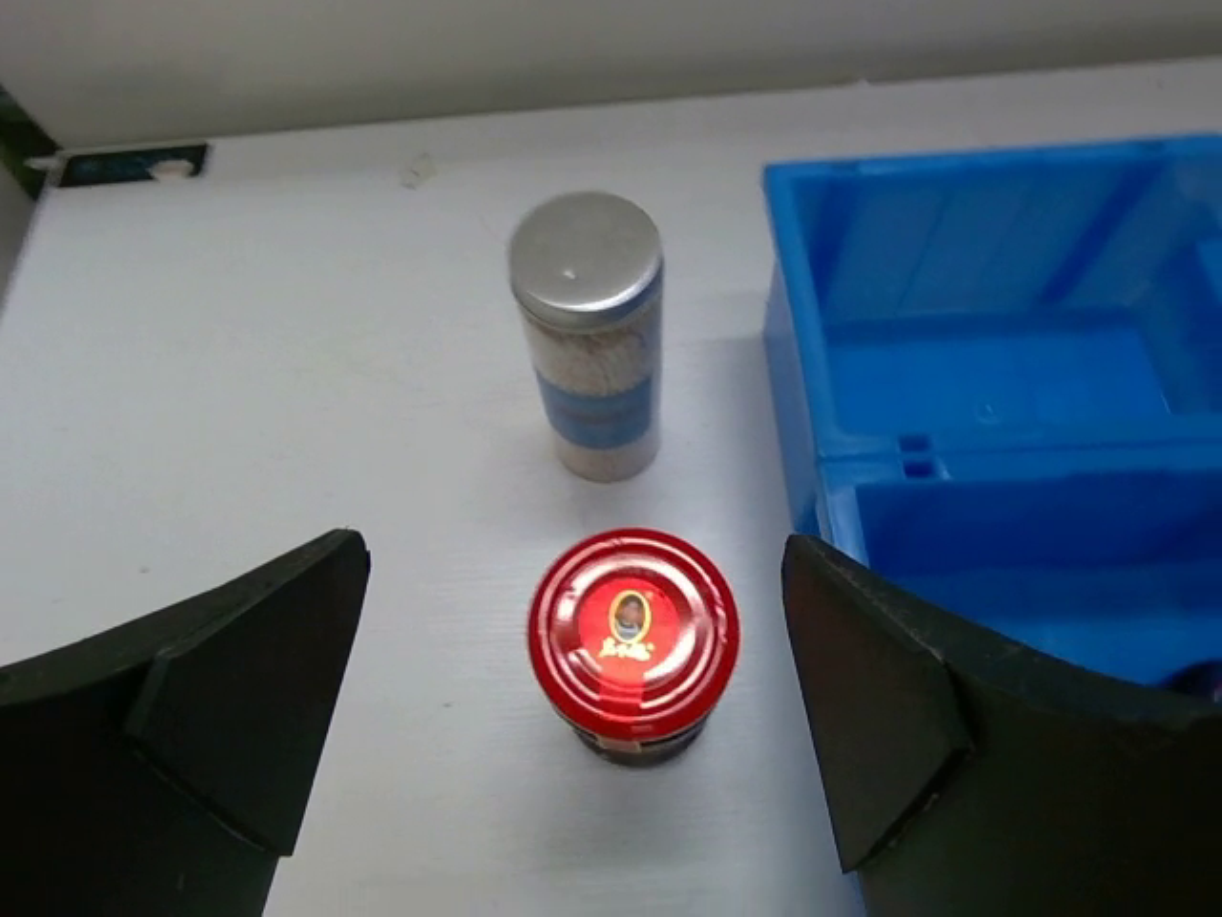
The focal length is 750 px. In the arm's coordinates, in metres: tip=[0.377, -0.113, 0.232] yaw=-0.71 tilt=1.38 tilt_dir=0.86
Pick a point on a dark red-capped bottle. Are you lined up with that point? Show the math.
Dark red-capped bottle: pixel (632, 640)
Spot straight below the gripper: (588, 657)
Error right in the picture ≈ 0.013 m
Error up in the picture ≈ 0.005 m
Picture right, in the arm's axes = (cos(yaw), sin(yaw)) = (cos(-0.71), sin(-0.71)) = (0.758, -0.652)
Picture up, in the arm's axes = (-sin(yaw), cos(yaw)) = (0.652, 0.758)
Move = error right · picture right + error up · picture up = 0.013 · (0.758, -0.652) + 0.005 · (0.652, 0.758) = (0.013, -0.005) m
New position = tip + move = (0.377, -0.113) + (0.013, -0.005) = (0.390, -0.118) m
Length of the move = √(0.013² + (-0.005)²) = 0.014 m
Lined up (within 0.02 m)? 0.014 < 0.02, so yes
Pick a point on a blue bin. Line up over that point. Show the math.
Blue bin: pixel (993, 230)
Spot straight below the gripper: (588, 657)
Error right in the picture ≈ 0.196 m
Error up in the picture ≈ 0.220 m
Picture right, in the arm's axes = (cos(yaw), sin(yaw)) = (cos(-0.71), sin(-0.71)) = (0.758, -0.652)
Picture up, in the arm's axes = (-sin(yaw), cos(yaw)) = (0.652, 0.758)
Move = error right · picture right + error up · picture up = 0.196 · (0.758, -0.652) + 0.220 · (0.652, 0.758) = (0.292, 0.039) m
New position = tip + move = (0.377, -0.113) + (0.292, 0.039) = (0.669, -0.074) m
Length of the move = √(0.292² + 0.039²) = 0.295 m
Lined up to begin with (within 0.02 m)? 0.295 ≥ 0.02, so no
